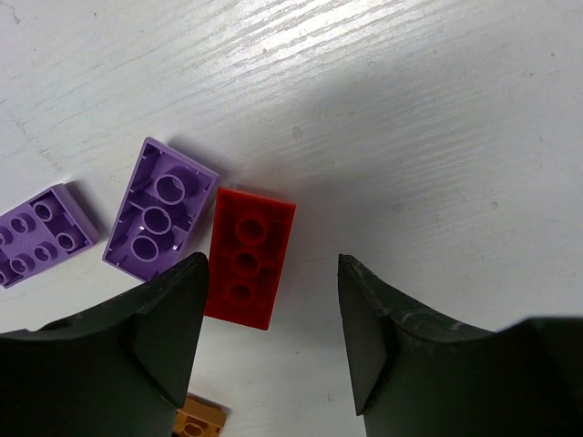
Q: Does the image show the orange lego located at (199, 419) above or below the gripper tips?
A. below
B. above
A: A.
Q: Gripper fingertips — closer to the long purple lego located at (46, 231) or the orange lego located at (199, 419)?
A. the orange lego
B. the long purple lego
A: B.
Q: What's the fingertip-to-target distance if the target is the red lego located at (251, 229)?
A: 0.6 inches
